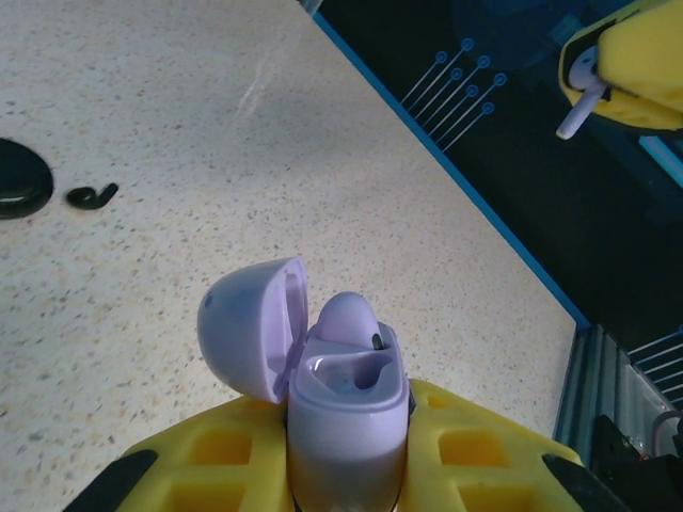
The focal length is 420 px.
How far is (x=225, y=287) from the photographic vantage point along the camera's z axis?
72 mm

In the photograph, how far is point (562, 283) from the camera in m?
0.655

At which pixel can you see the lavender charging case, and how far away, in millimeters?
[347, 411], 61 millimeters

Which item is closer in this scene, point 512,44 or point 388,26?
point 512,44

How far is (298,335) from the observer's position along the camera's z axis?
84mm

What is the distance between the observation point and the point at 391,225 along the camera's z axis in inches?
17.57

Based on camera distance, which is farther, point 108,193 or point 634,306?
point 634,306

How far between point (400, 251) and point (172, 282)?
0.239m

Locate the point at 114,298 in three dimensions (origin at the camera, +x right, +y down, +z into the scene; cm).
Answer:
(-12.5, 2.4, 22.8)

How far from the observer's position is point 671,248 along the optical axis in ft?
1.849

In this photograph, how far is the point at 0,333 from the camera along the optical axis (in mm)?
188

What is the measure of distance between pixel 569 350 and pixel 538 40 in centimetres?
42.7

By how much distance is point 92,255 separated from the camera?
0.234m

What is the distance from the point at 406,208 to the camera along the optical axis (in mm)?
487

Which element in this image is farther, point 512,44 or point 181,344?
point 512,44

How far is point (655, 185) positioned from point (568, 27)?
243mm

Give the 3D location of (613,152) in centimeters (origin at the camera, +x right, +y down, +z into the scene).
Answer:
(37.6, -14.3, 56.8)

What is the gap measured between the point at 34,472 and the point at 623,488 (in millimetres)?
447
